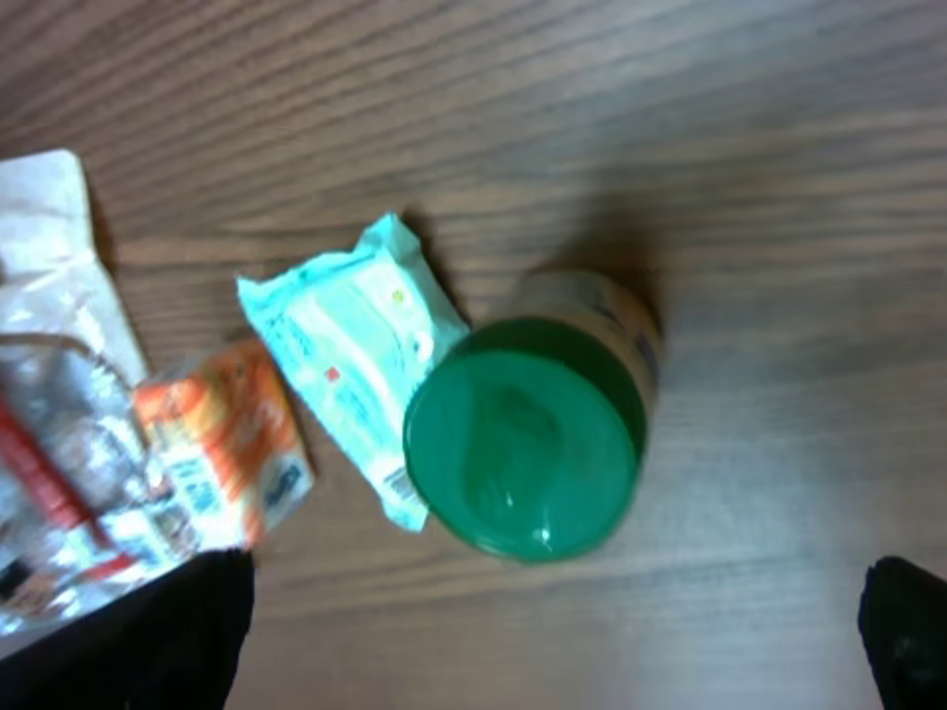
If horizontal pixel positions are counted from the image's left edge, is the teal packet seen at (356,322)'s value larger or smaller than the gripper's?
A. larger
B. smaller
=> B. smaller
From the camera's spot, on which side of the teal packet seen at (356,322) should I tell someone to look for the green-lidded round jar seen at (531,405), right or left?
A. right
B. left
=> A. right
